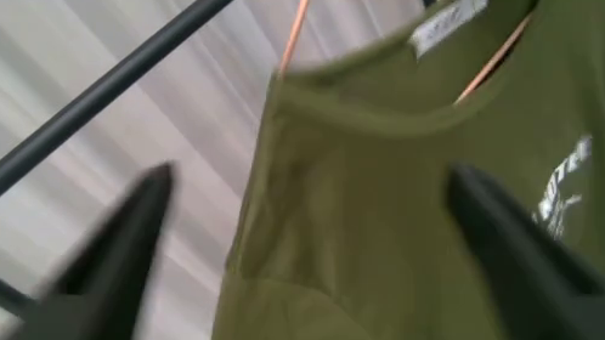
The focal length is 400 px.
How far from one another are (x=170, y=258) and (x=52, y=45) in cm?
67.8

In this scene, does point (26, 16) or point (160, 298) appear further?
point (160, 298)

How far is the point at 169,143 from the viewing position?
1141 millimetres

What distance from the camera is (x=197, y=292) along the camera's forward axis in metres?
1.299

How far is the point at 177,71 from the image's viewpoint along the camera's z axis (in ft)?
3.643

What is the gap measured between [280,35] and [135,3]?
0.460 meters

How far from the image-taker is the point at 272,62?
4.219ft

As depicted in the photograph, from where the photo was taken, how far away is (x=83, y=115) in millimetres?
487

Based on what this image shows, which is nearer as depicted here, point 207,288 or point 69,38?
point 69,38

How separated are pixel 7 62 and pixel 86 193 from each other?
36.3cm

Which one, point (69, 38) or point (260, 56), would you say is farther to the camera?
point (260, 56)

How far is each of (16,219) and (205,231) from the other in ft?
1.748

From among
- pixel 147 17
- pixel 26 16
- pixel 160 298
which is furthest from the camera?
pixel 160 298

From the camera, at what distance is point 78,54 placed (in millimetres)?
925

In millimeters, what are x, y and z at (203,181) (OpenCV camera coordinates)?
(-313, 37, 1233)

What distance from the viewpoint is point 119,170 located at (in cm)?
106.6

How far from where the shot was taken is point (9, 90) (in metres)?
0.843

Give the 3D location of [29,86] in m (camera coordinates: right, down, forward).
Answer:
(-0.626, -0.192, 0.868)

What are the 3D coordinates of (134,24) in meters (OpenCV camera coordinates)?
(-0.432, -0.373, 0.997)

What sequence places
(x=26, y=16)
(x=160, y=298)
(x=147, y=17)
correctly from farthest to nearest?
(x=160, y=298)
(x=147, y=17)
(x=26, y=16)

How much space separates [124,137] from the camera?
41.56 inches

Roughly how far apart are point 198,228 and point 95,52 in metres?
0.597

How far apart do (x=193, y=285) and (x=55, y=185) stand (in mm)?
547
